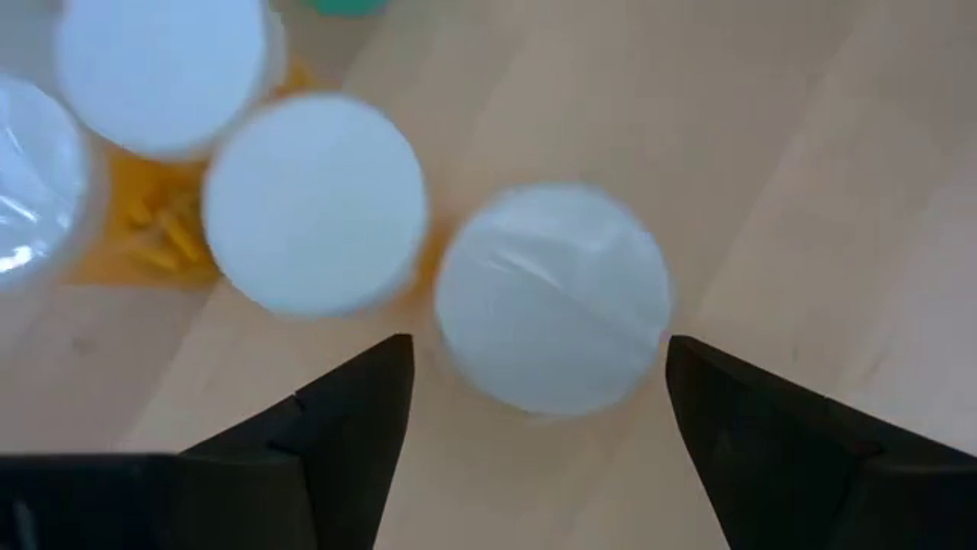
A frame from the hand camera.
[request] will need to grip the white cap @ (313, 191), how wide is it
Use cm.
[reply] roughly 4.4 centimetres
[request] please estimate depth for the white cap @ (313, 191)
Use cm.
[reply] roughly 9.8 centimetres
